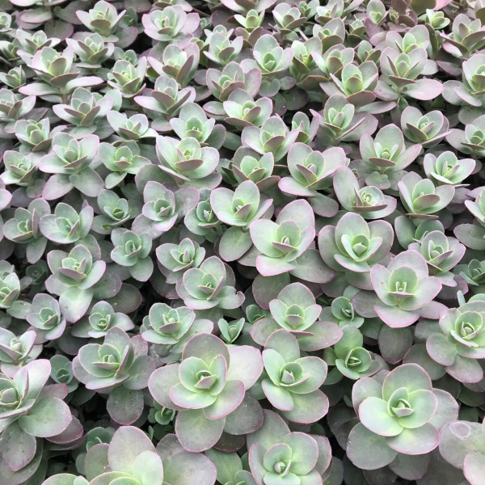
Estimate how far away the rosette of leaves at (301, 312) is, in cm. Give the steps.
Endpoints: (254, 341), (313, 294)
Physical span ≈ 3.3 cm
Span in the image = sqrt((313 - 254)^2 + (341 - 294)^2) = 75 px
Focal length ≈ 560 px
Depth = focal length * physical span / span in the image = 560 * 3.3 / 75 = 24.6 cm
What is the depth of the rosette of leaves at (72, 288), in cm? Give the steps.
Endpoints: (76, 245), (75, 321)
Physical span ≈ 3.7 cm
Span in the image = sqrt((76 - 75)^2 + (321 - 245)^2) = 76 px
Depth = focal length * physical span / span in the image = 560 * 3.7 / 76 = 27.3 cm
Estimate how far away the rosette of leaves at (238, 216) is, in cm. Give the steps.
Endpoints: (243, 181), (242, 256)
Physical span ≈ 3.7 cm
Span in the image = sqrt((243 - 242)^2 + (256 - 181)^2) = 75 px
Depth = focal length * physical span / span in the image = 560 * 3.7 / 75 = 27.6 cm
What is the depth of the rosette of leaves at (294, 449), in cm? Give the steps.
Endpoints: (248, 447), (331, 447)
Physical span ≈ 3.3 cm
Span in the image = 331 - 248 = 83 px
Depth = focal length * physical span / span in the image = 560 * 3.3 / 83 = 22.3 cm
